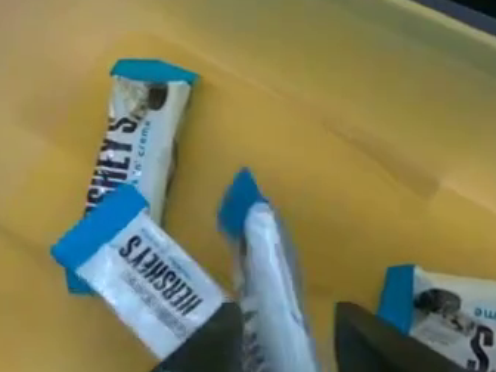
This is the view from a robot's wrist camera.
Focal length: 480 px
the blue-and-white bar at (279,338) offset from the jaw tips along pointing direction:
2.0cm
